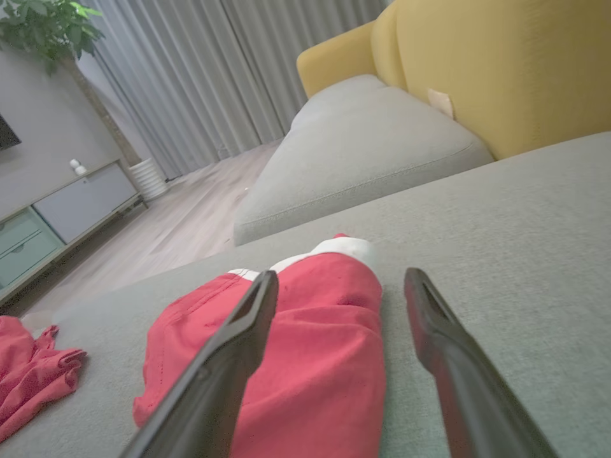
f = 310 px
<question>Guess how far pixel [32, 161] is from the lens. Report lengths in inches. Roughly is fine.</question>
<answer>101 inches</answer>
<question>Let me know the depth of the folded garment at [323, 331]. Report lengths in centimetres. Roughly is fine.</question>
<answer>17 centimetres</answer>
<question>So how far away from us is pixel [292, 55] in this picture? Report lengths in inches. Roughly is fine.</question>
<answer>135 inches</answer>
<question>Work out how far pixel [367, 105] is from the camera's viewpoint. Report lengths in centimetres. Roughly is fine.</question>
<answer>113 centimetres</answer>
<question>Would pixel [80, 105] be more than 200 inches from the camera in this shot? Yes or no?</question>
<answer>no</answer>
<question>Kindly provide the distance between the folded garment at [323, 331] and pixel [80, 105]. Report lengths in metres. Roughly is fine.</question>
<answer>3.91 metres</answer>
